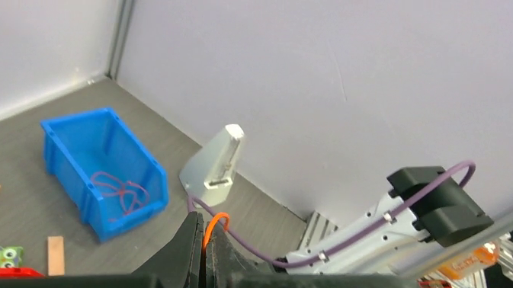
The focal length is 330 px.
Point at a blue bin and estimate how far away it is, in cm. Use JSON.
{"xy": [108, 171], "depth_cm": 74.0}
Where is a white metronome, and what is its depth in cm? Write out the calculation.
Pixel: (206, 175)
Edge pixels: (196, 196), (238, 124)
Span in the image = √((238 - 196)² + (196 - 124)²) = 83 px
Real span ≈ 18.8 cm
Distance from the camera = focal length · real span / span in the image = 330 · 18.8 / 83 = 74.7 cm
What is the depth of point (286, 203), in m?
0.963
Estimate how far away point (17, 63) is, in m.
0.696
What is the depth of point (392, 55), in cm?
65.8
